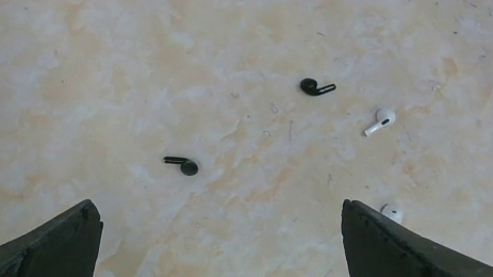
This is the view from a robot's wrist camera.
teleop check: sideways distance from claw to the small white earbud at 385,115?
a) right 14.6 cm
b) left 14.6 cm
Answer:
a
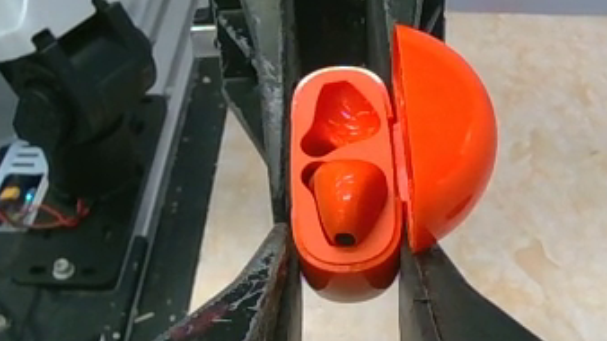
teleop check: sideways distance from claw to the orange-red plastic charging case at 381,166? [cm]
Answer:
Right 0.4 cm.
